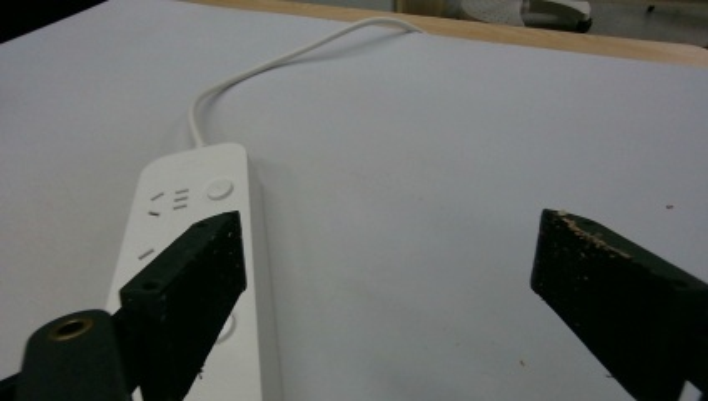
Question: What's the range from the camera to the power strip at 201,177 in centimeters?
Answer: about 21.1 cm

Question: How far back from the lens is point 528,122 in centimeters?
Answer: about 27.2 cm

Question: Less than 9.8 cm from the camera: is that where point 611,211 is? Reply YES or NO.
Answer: NO

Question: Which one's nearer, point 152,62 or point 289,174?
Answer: point 289,174

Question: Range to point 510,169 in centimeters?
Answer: about 23.9 cm

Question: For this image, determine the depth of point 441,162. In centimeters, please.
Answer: about 24.9 cm

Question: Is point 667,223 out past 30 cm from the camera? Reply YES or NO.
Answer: NO

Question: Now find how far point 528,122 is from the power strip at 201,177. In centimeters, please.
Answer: about 23.3 cm

